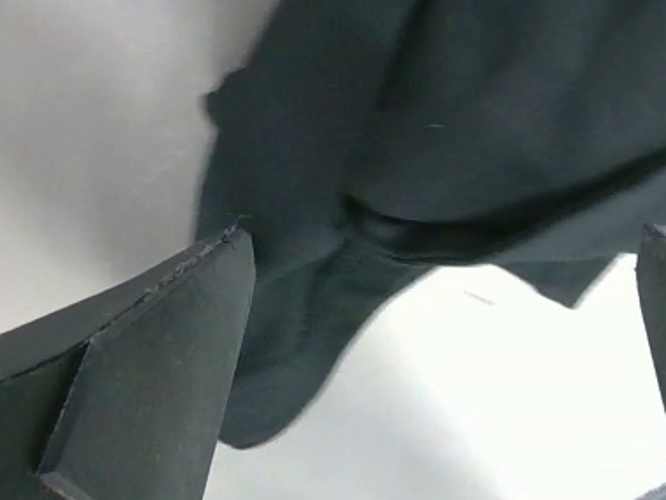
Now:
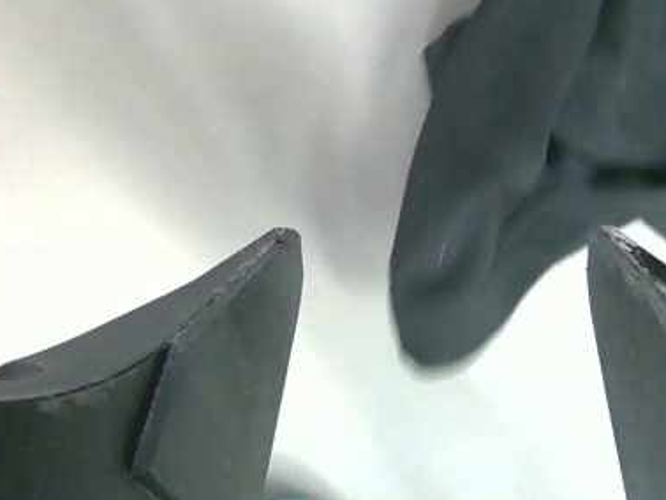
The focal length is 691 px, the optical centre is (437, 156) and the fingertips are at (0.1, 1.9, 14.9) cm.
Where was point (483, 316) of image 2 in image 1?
[293, 386]
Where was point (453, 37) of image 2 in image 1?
[227, 88]
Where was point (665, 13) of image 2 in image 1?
[476, 56]
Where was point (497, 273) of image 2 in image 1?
[308, 342]
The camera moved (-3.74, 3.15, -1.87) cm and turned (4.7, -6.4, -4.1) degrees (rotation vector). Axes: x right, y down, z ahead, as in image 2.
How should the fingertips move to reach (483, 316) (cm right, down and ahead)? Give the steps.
Match in image 1: (293, 386)
Lens distortion: small
Corrected for the turn = (293, 386) rotated by (-4.7, 6.4, 4.1) degrees = (351, 438)
Shift in x = 351 - 483 = -132 px
Pixels from centre = 351 - 437 = -86 px
Depth = (focal length * move right - pixels from centre * move ahead) / shift = (691 * (-3.74) - (-86) * (-1.87)) / (-132) = (-2584.34 - 160.82) / (-132) = -2745.16 / (-132) = 20.8 cm
Right of the camera = (x - centre x) * depth / focal length = (483 - 437) * 20.8 / 691 = 1.4 cm
Down from the camera = (y - centre y) * depth / focal length = (316 - 156) * 20.8 / 691 = 4.8 cm
From the fingertips = (right, down, depth) - fingertips = (1.4, 4.8, 20.8) - (0.1, 1.9, 14.9) = (1.3, 2.9, 5.9) cm
Between the fingers? no
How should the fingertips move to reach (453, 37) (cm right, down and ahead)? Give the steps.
Match in image 1: (227, 88)
Lens distortion: small
Corrected for the turn = (227, 88) rotated by (-4.7, 6.4, 4.1) degrees = (313, 134)
Shift in x = 313 - 453 = -140 px
Pixels from centre = 313 - 437 = -124 px
Depth = (focal length * move right - pixels from centre * move ahead) / shift = (691 * (-3.74) - (-124) * (-1.87)) / (-140) = (-2584.34 - 231.88) / (-140) = -2816.22 / (-140) = 20.1 cm
Right of the camera = (x - centre x) * depth / focal length = (453 - 437) * 20.1 / 691 = 0.5 cm
Down from the camera = (y - centre y) * depth / focal length = (37 - 156) * 20.1 / 691 = -3.5 cm
From the fingertips = (right, down, depth) - fingertips = (0.5, -3.5, 20.1) - (0.1, 1.9, 14.9) = (0.4, -5.4, 5.2) cm
Between the fingers? no
